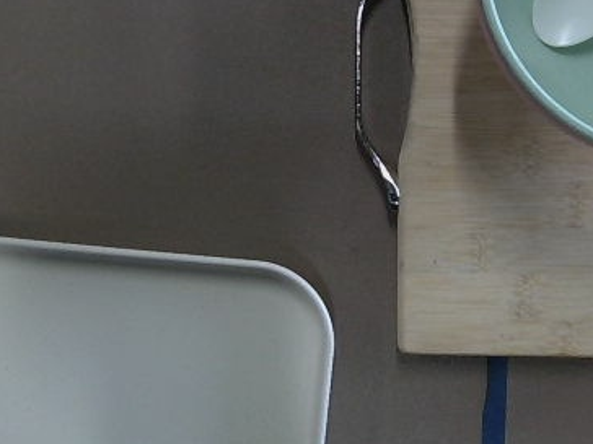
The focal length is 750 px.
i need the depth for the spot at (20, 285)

34.2 cm

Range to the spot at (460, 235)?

30.9 cm

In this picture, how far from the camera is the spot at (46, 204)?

33.8 cm

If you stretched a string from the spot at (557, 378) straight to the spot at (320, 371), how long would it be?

10.3 cm

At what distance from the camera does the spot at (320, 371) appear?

33.2 cm

